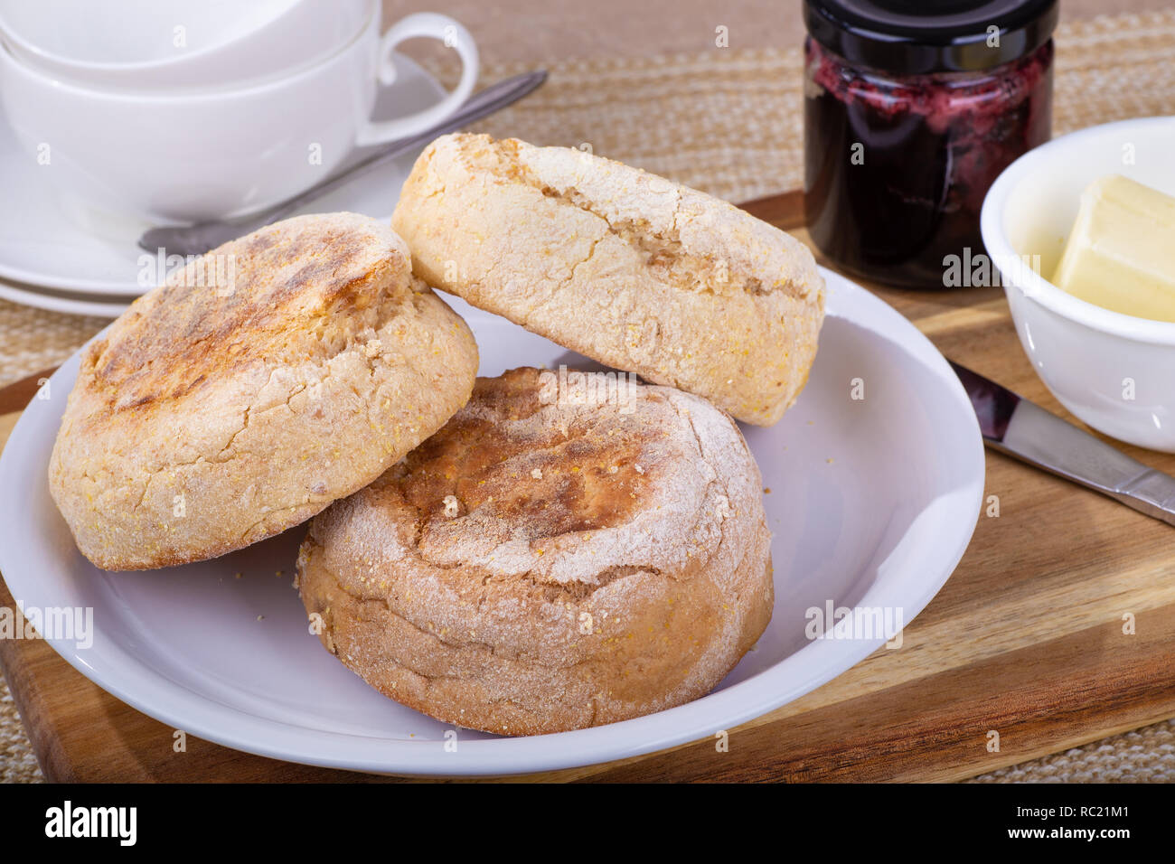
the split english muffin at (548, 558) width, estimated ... 8.9 cm.
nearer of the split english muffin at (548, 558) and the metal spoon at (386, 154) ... The split english muffin.
